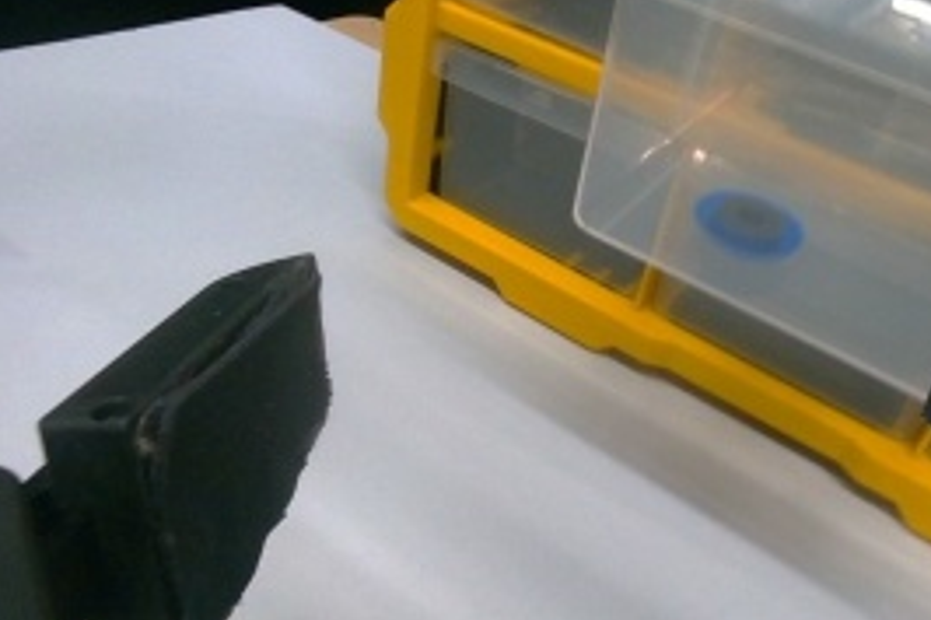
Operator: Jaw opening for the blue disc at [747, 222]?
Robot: approximately 1.5 cm
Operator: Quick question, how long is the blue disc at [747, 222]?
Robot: approximately 2.6 cm
